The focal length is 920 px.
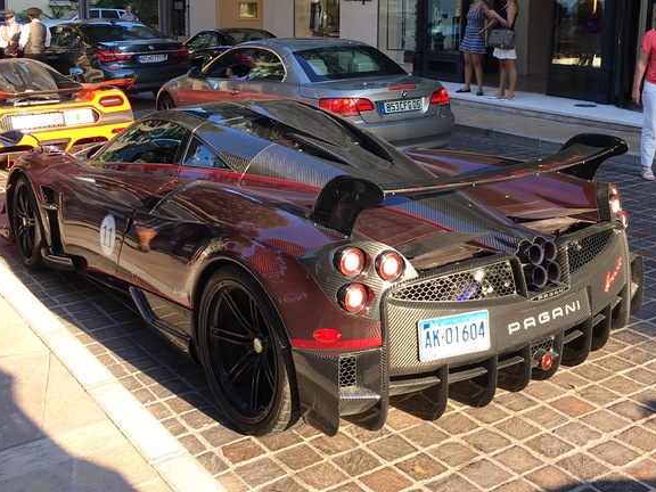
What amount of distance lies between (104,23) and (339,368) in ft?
49.0

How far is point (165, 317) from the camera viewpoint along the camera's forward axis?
4748mm

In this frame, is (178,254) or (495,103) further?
(495,103)

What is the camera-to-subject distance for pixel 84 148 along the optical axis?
21.9 ft

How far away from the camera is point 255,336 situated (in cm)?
409

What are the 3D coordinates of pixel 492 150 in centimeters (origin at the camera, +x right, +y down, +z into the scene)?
(214, -123, 1193)

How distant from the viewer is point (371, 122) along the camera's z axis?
377 inches

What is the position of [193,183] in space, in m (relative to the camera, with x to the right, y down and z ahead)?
(-0.71, -0.33, 4.85)

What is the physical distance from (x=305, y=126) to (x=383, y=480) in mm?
2210

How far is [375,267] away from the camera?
3.70 m

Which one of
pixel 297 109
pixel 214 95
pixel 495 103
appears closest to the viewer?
pixel 297 109

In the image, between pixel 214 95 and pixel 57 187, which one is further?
pixel 214 95

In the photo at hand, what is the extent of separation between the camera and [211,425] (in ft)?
14.3

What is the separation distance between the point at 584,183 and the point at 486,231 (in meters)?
1.03

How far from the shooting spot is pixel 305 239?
3890mm

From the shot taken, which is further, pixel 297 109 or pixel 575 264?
pixel 297 109

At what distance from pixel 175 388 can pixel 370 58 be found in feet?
22.2

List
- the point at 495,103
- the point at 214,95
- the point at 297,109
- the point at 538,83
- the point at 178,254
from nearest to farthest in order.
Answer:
the point at 178,254
the point at 297,109
the point at 214,95
the point at 495,103
the point at 538,83

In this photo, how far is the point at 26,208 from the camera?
6.62 m

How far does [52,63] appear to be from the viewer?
56.1 feet

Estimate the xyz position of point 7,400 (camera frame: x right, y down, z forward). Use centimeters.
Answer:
(-163, 78, 464)

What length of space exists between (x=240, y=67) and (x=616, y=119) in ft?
17.7

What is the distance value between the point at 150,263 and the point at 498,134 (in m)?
8.74
